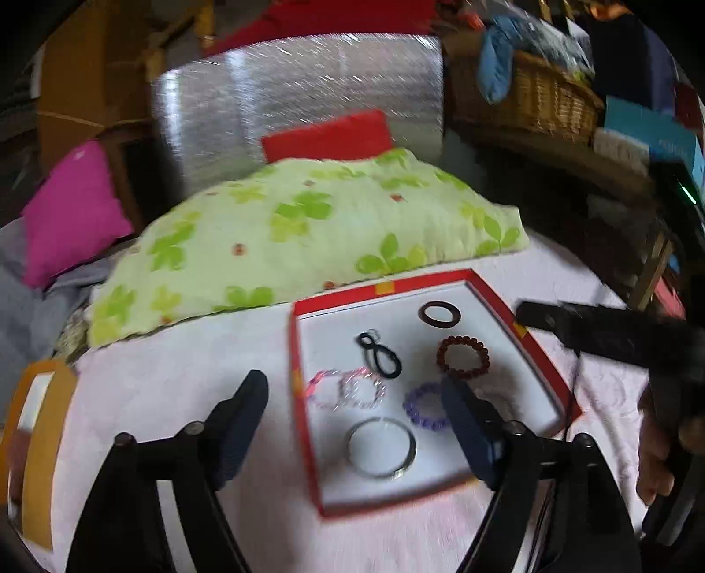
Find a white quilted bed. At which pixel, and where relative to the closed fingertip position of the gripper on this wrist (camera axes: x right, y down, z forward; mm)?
(185, 388), offset (-211, 74, 152)

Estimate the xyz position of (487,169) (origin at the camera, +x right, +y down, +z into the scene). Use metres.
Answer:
(0.547, -0.538, 0.902)

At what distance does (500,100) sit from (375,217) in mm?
495

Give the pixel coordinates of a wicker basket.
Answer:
(547, 102)

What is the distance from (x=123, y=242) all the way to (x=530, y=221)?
4.437ft

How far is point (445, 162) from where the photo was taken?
2.874 ft

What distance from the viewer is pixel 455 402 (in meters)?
0.099

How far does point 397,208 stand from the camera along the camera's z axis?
39.7 cm

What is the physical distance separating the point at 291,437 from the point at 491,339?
255mm

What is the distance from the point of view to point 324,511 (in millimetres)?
173

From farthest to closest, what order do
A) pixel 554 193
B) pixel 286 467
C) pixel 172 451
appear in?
pixel 554 193
pixel 286 467
pixel 172 451

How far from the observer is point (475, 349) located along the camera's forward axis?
0.953ft

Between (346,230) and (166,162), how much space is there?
0.824 metres

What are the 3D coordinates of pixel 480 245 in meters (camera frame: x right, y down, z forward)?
(0.226, -0.101, 0.429)

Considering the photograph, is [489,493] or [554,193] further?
[554,193]

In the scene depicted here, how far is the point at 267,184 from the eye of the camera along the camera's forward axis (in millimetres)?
472

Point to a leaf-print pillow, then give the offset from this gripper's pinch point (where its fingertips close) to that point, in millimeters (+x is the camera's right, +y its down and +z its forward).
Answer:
(308, 238), offset (-63, -128, 250)

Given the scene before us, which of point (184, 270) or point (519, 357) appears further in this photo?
point (184, 270)

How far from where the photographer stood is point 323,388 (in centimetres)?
27.2

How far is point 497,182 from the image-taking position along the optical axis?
3.017ft
